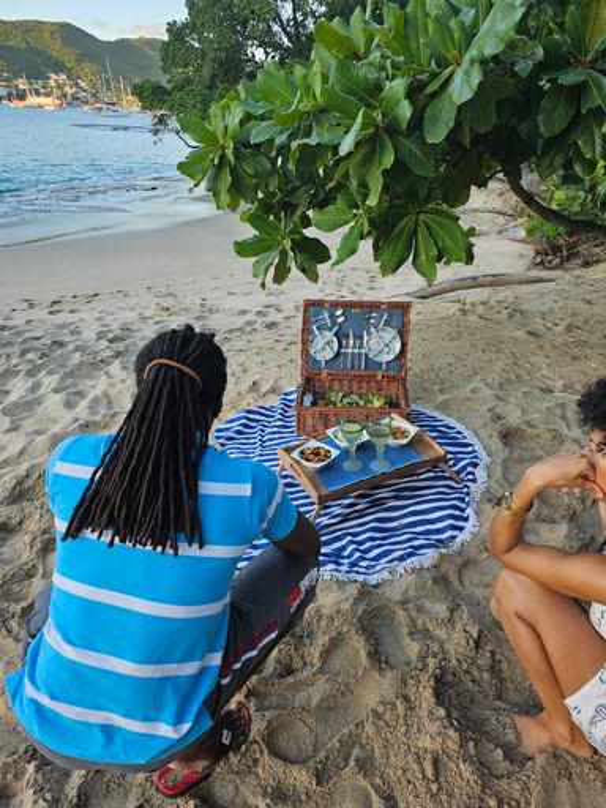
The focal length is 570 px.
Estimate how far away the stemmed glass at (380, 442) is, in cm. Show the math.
Endpoints: (377, 420), (381, 472)
True span ≈ 21.9 cm
Span in pixels = √((381 − 377)² + (472 − 420)²) = 52 px
Depth = focal length × true span ÷ span in pixels = 570 × 21.9 ÷ 52 = 240.1 cm
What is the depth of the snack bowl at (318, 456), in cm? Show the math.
Endpoints: (298, 445), (330, 463)
True span ≈ 15.9 cm
Span in pixels = √((330 − 298)² + (463 − 445)²) = 37 px
Depth = focal length × true span ÷ span in pixels = 570 × 15.9 ÷ 37 = 244.9 cm
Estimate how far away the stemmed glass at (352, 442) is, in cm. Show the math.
Endpoints: (351, 422), (351, 472)
True span ≈ 21.3 cm
Span in pixels = 472 − 422 = 50 px
Depth = focal length × true span ÷ span in pixels = 570 × 21.3 ÷ 50 = 242.8 cm
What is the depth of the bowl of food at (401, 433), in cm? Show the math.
Endpoints: (390, 430), (419, 430)
True span ≈ 13.0 cm
Span in pixels = 419 − 390 = 29 px
Depth = focal length × true span ÷ span in pixels = 570 × 13.0 ÷ 29 = 255.5 cm
